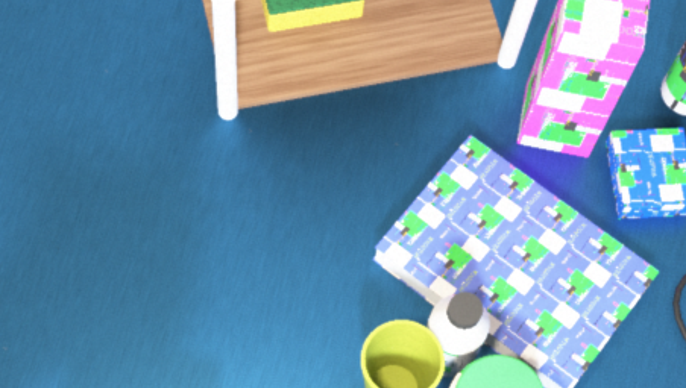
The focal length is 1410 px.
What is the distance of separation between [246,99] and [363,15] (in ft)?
0.496

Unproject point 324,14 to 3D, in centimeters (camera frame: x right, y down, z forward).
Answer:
(-1.9, -17.8, 140.6)

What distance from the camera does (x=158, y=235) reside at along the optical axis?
1.330 meters

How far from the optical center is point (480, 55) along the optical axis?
141.9 centimetres

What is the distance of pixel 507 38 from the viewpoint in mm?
1376

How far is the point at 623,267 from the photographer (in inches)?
51.56

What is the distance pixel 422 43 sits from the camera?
4.662 feet

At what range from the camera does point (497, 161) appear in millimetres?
1346

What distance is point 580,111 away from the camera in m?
1.307

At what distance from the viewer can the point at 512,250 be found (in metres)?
1.310

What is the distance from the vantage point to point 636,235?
1.358 m

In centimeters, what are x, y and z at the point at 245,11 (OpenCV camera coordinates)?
(-9.8, -18.3, 142.4)

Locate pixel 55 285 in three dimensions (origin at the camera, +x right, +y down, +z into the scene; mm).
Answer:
(-265, 85, 1305)
